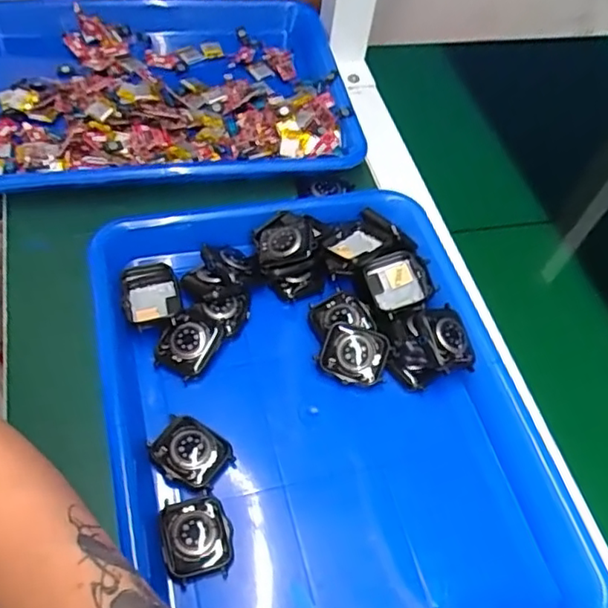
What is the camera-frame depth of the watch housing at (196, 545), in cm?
33.0
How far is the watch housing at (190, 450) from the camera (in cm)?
35.5
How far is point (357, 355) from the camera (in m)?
0.38
